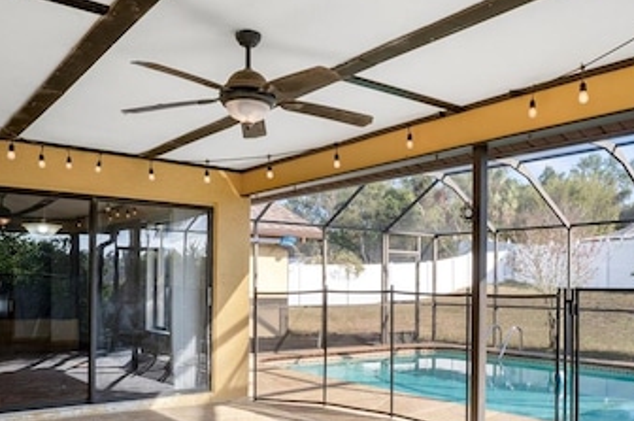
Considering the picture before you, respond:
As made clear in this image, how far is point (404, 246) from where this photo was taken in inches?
473

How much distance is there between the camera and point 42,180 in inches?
258

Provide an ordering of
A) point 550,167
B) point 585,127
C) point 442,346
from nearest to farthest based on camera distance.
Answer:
point 585,127 < point 442,346 < point 550,167

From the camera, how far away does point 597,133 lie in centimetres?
406

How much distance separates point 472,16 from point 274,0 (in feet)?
3.21

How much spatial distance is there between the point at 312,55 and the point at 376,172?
222 centimetres

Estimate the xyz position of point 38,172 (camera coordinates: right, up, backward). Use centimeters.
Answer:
(-270, 34, -653)

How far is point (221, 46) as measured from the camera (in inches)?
149

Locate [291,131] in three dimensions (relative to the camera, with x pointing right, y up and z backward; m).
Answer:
(-0.20, 0.69, -5.69)

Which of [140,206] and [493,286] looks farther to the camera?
[493,286]

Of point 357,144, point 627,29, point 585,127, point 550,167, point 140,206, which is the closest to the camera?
point 627,29

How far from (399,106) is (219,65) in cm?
141

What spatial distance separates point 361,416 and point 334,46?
399 centimetres

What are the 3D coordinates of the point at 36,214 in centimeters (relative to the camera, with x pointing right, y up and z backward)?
(-280, -7, -666)

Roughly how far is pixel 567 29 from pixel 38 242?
18.1 ft

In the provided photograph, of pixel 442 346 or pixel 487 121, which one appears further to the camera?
pixel 442 346

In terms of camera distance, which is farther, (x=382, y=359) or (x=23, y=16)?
(x=382, y=359)

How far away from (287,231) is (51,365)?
657 cm

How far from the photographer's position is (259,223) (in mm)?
11527

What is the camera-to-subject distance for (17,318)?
6.54 meters

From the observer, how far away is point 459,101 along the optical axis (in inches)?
180

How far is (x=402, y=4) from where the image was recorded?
3107 millimetres

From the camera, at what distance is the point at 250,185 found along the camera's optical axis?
7.53 m
